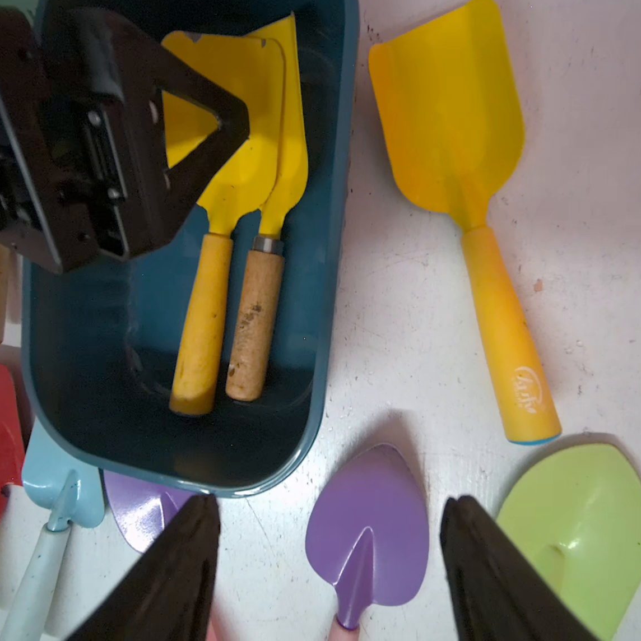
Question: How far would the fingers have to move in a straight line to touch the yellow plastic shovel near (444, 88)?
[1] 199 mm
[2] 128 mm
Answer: 1

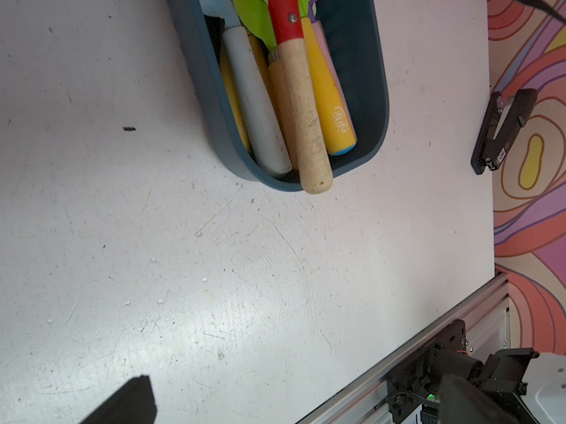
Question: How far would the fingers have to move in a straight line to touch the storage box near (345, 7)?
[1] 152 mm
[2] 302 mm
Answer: 2

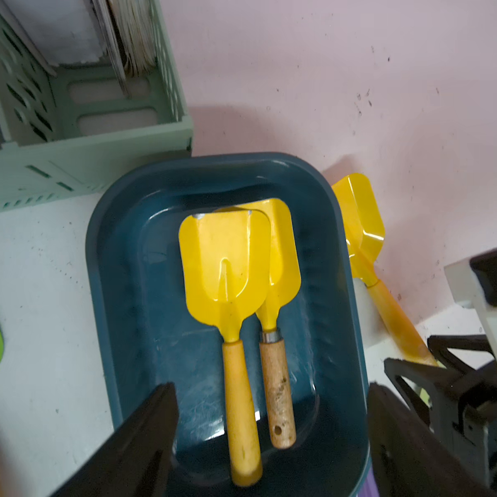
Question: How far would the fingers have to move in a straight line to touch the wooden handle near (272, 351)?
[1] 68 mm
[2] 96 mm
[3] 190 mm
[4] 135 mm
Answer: 4

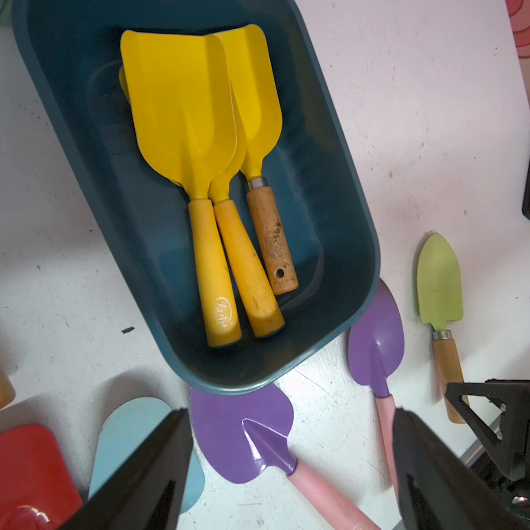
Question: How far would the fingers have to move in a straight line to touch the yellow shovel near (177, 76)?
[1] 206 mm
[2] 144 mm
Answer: 1

